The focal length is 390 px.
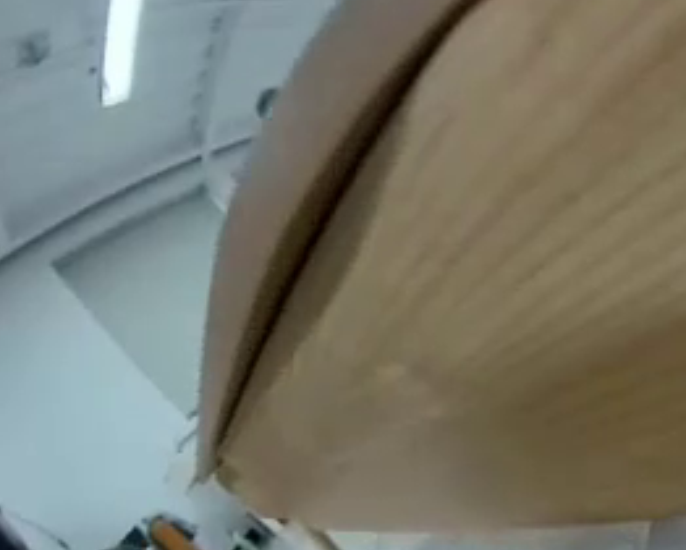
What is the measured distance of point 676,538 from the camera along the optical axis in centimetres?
27.9

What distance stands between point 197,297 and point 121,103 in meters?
1.565

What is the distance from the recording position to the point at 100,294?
2920mm

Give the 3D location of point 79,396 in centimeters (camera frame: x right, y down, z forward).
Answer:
(-176.5, 70.6, 240.7)

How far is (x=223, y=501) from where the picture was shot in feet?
7.713

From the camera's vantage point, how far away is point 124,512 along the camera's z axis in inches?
82.77

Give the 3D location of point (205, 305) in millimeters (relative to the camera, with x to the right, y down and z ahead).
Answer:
(-1105, 216, 3222)

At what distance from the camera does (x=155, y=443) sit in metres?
2.421

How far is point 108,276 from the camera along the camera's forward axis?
3.029 m

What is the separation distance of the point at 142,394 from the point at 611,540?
2.845 metres

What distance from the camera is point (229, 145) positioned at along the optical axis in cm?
400.8

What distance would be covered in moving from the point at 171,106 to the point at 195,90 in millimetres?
234

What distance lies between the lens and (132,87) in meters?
2.841

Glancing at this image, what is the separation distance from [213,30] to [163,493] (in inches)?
129.08

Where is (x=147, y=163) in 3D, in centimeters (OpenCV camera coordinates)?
(-168.2, -98.6, 344.9)

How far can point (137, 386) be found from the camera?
2.594 m

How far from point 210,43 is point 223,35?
18.5 cm
